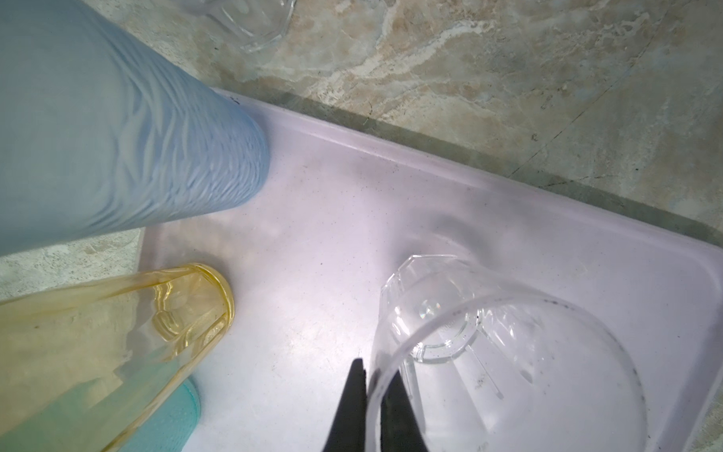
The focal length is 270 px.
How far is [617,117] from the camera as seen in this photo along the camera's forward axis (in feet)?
0.53

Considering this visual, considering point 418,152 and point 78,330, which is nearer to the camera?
point 78,330

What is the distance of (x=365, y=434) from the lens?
7.1 centimetres

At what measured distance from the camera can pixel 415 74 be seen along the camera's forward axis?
0.564 ft

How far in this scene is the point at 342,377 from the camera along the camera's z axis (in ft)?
0.65

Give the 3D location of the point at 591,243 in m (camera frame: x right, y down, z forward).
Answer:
(0.148, 0.010, 0.167)

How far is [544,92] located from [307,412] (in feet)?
0.86

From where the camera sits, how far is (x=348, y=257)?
7.39 inches

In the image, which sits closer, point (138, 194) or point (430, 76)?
point (138, 194)

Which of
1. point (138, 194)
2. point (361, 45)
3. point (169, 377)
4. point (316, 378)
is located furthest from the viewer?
point (316, 378)

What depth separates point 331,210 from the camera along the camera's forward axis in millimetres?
186

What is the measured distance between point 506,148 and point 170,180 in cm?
18.1

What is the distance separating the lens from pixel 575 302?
0.565 ft

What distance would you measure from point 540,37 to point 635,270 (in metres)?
0.15

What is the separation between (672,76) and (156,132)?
0.27 meters

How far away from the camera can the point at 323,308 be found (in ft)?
0.64

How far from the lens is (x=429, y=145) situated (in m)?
0.18

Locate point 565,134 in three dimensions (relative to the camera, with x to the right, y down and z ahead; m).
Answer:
(0.130, -0.054, 0.165)

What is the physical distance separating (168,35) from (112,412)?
21.1 centimetres

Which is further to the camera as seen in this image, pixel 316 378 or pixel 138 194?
pixel 316 378

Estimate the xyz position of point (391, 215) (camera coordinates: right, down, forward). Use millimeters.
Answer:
(21, -7, 181)

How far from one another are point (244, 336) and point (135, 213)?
0.14m

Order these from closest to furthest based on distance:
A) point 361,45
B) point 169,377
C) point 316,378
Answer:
point 169,377 < point 361,45 < point 316,378
